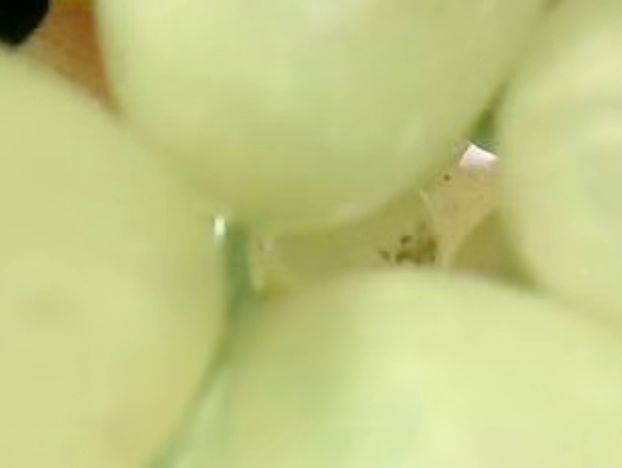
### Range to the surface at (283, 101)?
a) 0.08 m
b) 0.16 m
a

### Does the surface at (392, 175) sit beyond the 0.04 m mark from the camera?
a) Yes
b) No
a

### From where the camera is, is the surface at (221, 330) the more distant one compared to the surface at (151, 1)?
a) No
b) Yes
b

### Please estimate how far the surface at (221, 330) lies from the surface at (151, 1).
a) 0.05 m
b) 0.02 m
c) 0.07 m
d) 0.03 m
a

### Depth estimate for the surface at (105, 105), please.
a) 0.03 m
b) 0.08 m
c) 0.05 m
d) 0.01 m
b

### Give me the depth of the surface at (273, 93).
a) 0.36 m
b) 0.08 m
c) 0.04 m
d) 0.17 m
b

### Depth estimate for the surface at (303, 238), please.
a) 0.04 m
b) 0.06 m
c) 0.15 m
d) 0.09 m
d

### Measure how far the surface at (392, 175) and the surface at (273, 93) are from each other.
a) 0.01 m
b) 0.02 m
b

